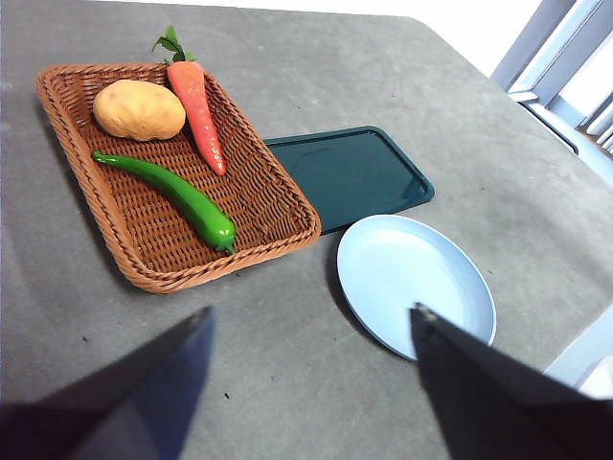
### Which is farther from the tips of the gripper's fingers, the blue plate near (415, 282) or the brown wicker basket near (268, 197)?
The blue plate.

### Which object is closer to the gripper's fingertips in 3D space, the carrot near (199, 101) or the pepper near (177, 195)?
The pepper.

